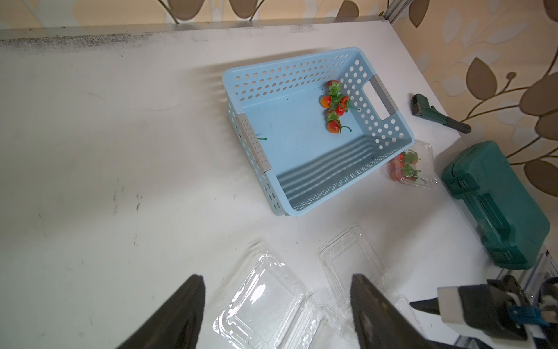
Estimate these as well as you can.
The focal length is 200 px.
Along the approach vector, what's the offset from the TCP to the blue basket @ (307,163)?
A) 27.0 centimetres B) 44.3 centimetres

A

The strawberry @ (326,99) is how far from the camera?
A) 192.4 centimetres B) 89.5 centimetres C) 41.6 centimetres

C

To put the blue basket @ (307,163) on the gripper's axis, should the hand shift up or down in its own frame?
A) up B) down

B

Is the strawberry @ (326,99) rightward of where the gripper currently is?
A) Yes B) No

A

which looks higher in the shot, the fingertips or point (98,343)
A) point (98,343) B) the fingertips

B

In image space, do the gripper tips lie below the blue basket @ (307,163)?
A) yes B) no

A

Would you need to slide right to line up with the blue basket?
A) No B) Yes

B

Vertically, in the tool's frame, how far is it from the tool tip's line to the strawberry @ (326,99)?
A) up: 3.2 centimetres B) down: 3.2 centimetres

A

